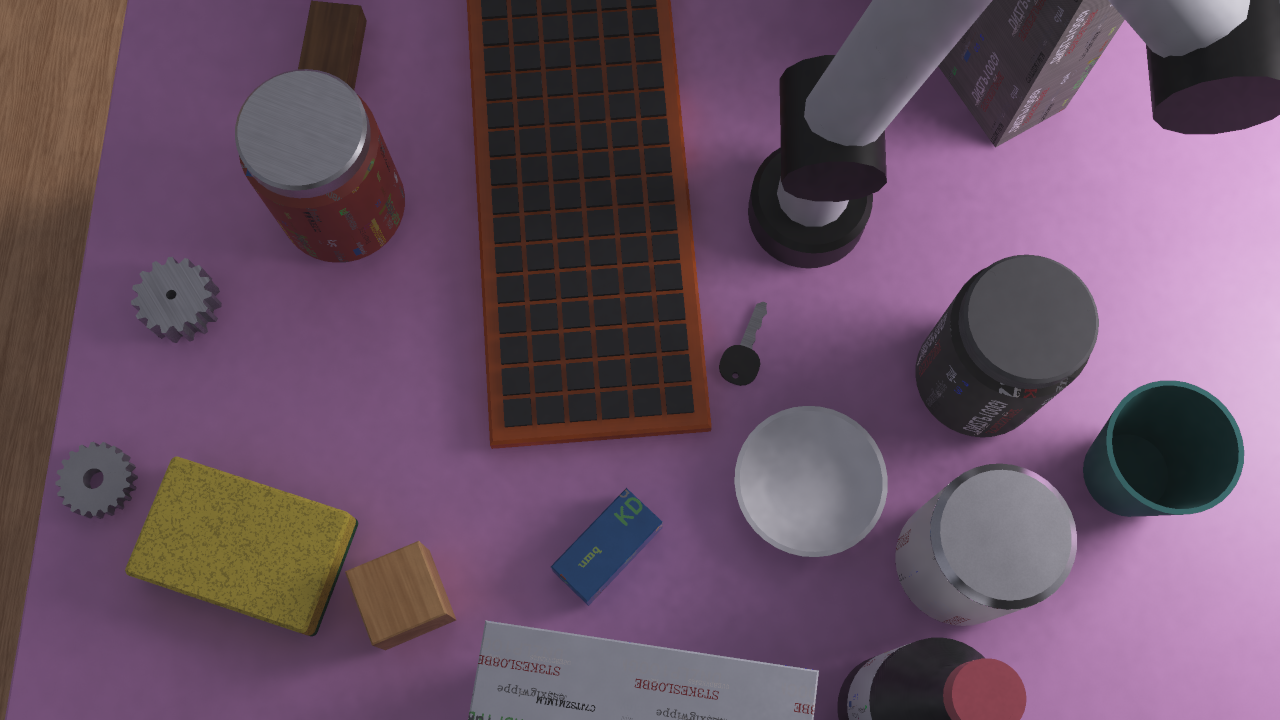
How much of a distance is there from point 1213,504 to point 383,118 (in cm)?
53.9

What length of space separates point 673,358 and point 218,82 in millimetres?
345

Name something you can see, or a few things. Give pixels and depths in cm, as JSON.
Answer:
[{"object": "key", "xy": [744, 353], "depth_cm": 83.5}]

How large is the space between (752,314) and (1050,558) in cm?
23.7

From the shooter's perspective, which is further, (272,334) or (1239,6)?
(272,334)

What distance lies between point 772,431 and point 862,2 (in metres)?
0.296

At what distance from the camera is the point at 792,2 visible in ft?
2.956

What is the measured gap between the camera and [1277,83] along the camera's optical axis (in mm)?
555

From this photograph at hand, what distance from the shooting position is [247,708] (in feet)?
2.571

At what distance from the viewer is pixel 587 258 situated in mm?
840

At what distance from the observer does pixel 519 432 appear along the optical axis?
2.662ft

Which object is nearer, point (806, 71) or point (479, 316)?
point (806, 71)

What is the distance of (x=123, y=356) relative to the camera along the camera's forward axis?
838 mm

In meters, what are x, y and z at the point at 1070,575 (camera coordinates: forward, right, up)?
(0.803, 0.249, -0.124)

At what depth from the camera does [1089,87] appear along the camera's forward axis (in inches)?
34.82

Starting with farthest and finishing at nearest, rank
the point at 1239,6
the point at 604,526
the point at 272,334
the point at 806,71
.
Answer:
the point at 272,334
the point at 604,526
the point at 806,71
the point at 1239,6

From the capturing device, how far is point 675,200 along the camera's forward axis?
850mm

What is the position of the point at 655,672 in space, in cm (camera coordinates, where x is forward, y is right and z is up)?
(58.8, 0.7, -13.2)
